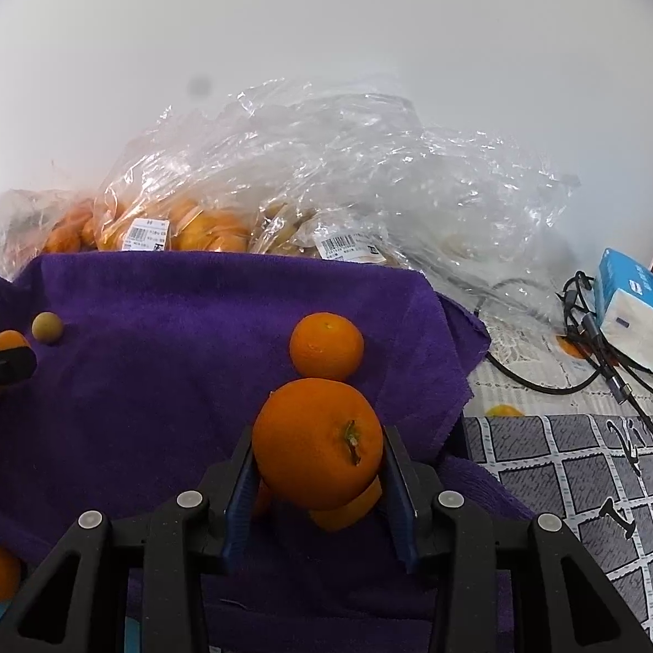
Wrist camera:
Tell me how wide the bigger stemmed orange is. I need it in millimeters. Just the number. 41
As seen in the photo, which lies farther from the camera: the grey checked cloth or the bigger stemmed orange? grey checked cloth
